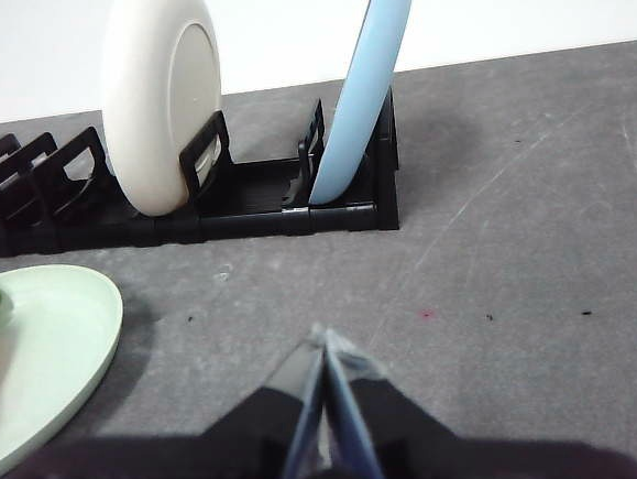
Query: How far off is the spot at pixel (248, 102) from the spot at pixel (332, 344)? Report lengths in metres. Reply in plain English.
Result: About 0.662 m apart.
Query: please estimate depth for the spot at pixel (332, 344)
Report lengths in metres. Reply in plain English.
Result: That's 0.121 m.
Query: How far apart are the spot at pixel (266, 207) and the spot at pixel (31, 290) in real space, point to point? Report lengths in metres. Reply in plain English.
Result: That's roughly 0.197 m.
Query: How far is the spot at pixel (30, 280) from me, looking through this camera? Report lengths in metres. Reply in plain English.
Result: 0.388 m from the camera.
